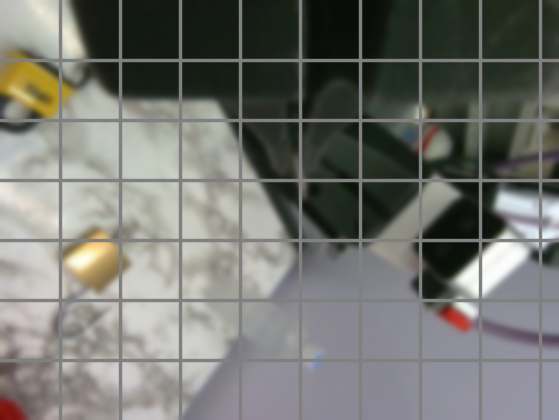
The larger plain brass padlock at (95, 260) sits 383 mm from the camera.
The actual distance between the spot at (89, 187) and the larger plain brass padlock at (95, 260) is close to 82 mm.
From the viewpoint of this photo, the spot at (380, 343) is 621 mm away.
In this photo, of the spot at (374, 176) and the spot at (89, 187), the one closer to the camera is the spot at (374, 176).
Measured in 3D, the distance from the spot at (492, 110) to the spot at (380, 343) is 2523 mm.
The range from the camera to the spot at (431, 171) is 184 mm.
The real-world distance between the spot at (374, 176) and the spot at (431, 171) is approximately 32 mm.
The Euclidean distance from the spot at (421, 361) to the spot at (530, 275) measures 248 mm.
